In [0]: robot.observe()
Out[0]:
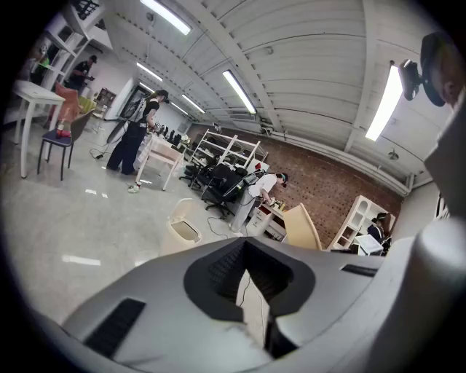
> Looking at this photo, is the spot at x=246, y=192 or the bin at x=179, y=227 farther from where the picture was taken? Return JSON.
{"value": "spot at x=246, y=192"}
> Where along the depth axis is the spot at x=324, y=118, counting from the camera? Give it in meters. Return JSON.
{"value_m": 1.59}
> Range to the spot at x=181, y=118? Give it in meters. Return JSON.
{"value_m": 4.21}
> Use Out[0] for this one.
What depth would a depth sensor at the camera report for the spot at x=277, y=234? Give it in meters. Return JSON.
{"value_m": 2.28}
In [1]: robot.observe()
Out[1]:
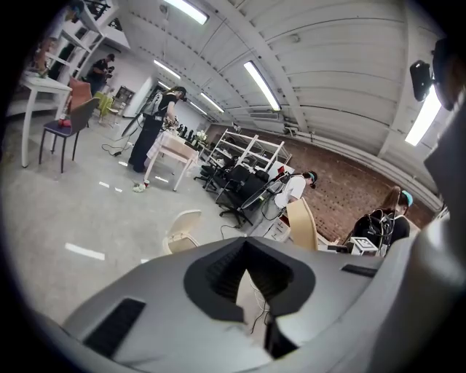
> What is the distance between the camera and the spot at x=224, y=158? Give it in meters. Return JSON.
{"value_m": 3.76}
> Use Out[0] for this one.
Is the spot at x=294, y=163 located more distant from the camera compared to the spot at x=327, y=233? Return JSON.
{"value": true}
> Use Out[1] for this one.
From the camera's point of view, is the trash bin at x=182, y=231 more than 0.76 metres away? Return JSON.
{"value": false}
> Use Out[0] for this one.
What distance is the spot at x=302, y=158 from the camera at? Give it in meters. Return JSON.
{"value_m": 2.52}
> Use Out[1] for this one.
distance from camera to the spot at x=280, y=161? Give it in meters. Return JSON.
{"value_m": 2.80}
